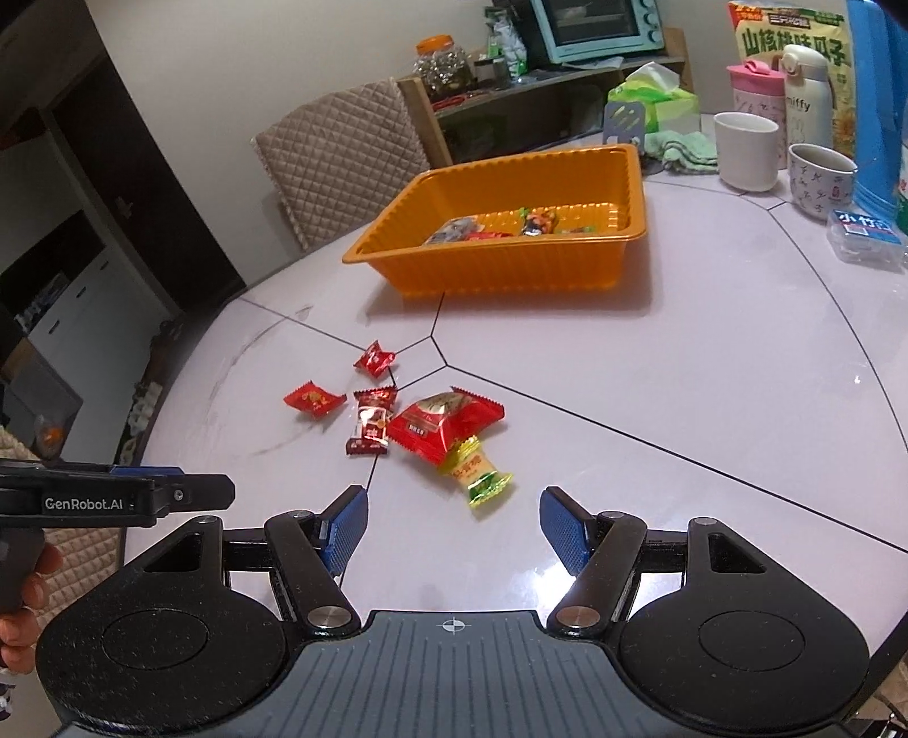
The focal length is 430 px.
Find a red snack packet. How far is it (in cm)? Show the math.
Position in the image: (433, 424)
Edge pixels: (406, 448), (478, 395)
Size in the image = √((478 - 406)² + (448 - 395)²) = 89 px
Actual size ≈ 5.8 cm
Depth = focal length × actual size / size in the image = 430 × 5.8 / 89 = 28.0 cm
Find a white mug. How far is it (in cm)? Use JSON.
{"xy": [745, 139], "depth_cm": 32.4}
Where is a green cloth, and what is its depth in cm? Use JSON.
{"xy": [682, 152], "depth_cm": 42.8}
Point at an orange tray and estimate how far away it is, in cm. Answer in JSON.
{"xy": [594, 188], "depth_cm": 42.5}
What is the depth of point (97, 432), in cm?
164.8
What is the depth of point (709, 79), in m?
0.87
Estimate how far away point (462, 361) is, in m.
0.34
